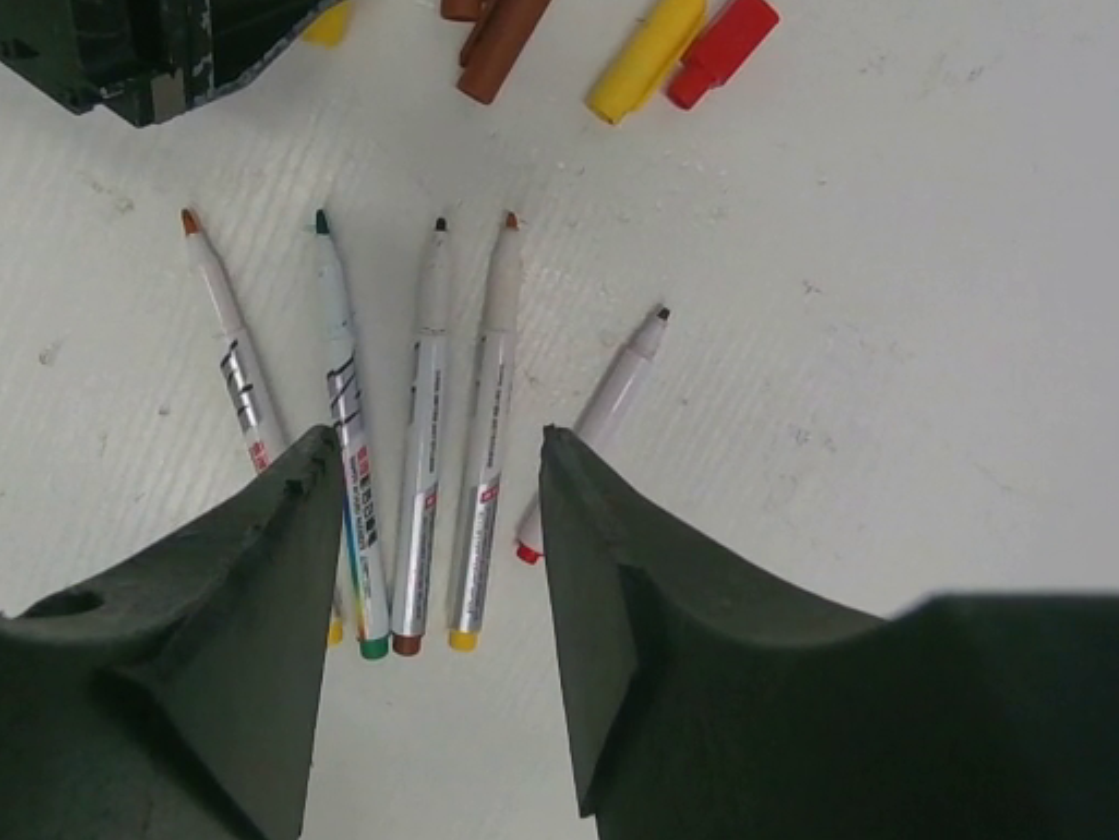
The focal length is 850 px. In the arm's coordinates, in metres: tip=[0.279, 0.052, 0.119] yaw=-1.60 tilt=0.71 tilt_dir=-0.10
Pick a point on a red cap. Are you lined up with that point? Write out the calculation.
Red cap: pixel (744, 20)
Going straight down, the gripper lands at: (424, 350)
Error right in the image ≈ 0.086 m
Error up in the image ≈ 0.091 m
Image right, in the arm's axes = (cos(yaw), sin(yaw)) = (cos(-1.60), sin(-1.60)) = (-0.029, -1.000)
Image up, in the arm's axes = (-sin(yaw), cos(yaw)) = (1.000, -0.029)
Move = error right × image right + error up × image up = 0.086 × (-0.029, -1.000) + 0.091 × (1.000, -0.029) = (0.089, -0.089) m
New position = tip + move = (0.279, 0.052) + (0.089, -0.089) = (0.368, -0.037) m
Length of the move = √(0.089² + (-0.089)²) = 0.126 m
Lined up (within 0.02 m)? 0.126 ≥ 0.02, so no
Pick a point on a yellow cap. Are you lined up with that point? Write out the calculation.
Yellow cap: pixel (638, 70)
Going straight down, the gripper lands at: (424, 350)
Error right in the image ≈ 0.058 m
Error up in the image ≈ 0.078 m
Image right, in the arm's axes = (cos(yaw), sin(yaw)) = (cos(-1.60), sin(-1.60)) = (-0.029, -1.000)
Image up, in the arm's axes = (-sin(yaw), cos(yaw)) = (1.000, -0.029)
Move = error right × image right + error up × image up = 0.058 × (-0.029, -1.000) + 0.078 × (1.000, -0.029) = (0.076, -0.060) m
New position = tip + move = (0.279, 0.052) + (0.076, -0.060) = (0.355, -0.008) m
Length of the move = √(0.076² + (-0.060)²) = 0.097 m
Lined up (within 0.02 m)? 0.097 ≥ 0.02, so no
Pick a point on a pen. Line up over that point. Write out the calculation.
Pen: pixel (435, 289)
Going straight down, the gripper lands at: (424, 350)
Error right in the image ≈ 0.004 m
Error up in the image ≈ 0.017 m
Image right, in the arm's axes = (cos(yaw), sin(yaw)) = (cos(-1.60), sin(-1.60)) = (-0.029, -1.000)
Image up, in the arm's axes = (-sin(yaw), cos(yaw)) = (1.000, -0.029)
Move = error right × image right + error up × image up = 0.004 × (-0.029, -1.000) + 0.017 × (1.000, -0.029) = (0.017, -0.004) m
New position = tip + move = (0.279, 0.052) + (0.017, -0.004) = (0.296, 0.048) m
Length of the move = √(0.017² + (-0.004)²) = 0.017 m
Already lined up (within 0.02 m)? 0.017 < 0.02, so yes
